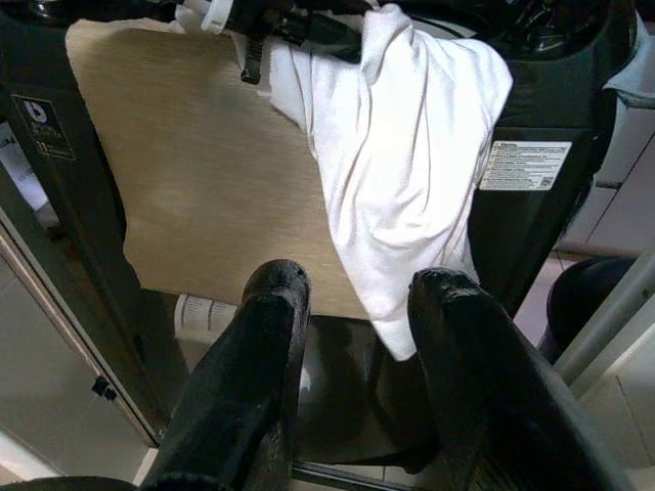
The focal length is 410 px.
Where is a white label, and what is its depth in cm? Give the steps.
Location: (522, 166)
Edges: (487, 166), (561, 166)
Apparent size = 561 - 487 = 74 px
True size ≈ 5.9 cm
Distance from the camera = focal length * true size / apparent size = 410 * 5.9 / 74 = 32.7 cm
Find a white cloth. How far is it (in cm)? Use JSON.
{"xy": [396, 125], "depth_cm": 29.6}
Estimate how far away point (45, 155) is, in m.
0.41
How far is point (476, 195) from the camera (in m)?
0.35
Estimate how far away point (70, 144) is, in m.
0.39
